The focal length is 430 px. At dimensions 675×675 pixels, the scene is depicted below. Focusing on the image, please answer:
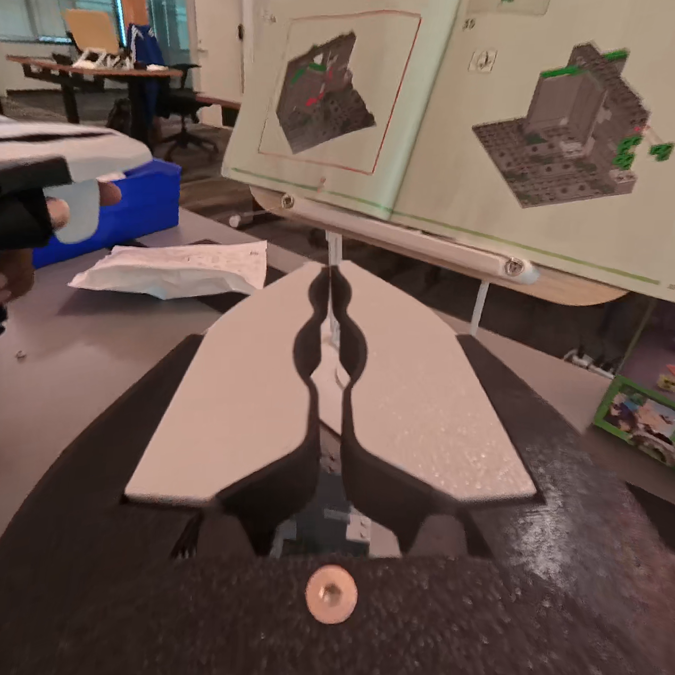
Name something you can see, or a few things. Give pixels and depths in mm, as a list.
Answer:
- open instruction booklet (484, 126): 287 mm
- white stand (406, 236): 312 mm

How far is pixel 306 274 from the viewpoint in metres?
0.12

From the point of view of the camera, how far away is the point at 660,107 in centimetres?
24.8

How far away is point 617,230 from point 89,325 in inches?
19.81

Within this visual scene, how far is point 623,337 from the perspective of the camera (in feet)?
6.20

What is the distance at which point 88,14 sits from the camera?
2.54 meters

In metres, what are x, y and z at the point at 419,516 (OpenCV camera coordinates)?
(0.013, 0.027, 0.070)

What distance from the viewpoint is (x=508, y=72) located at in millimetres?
278

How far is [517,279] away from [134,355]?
1.215 feet

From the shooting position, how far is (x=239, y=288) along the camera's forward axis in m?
0.51

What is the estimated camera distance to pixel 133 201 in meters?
0.64

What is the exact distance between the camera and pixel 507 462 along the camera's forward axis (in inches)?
2.82

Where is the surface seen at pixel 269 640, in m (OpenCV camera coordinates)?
(-0.007, 0.032, 0.049)

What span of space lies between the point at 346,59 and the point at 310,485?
0.35 meters

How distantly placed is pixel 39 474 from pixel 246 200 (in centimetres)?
297.8
